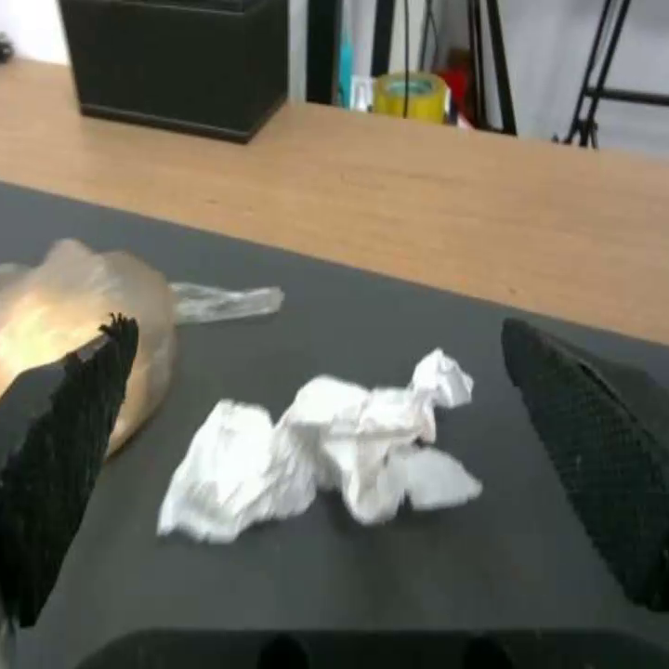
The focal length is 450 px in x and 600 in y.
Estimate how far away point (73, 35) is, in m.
0.442
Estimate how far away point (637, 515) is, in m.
0.081
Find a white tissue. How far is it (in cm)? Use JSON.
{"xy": [346, 438], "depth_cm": 18.3}
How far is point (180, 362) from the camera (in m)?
0.251
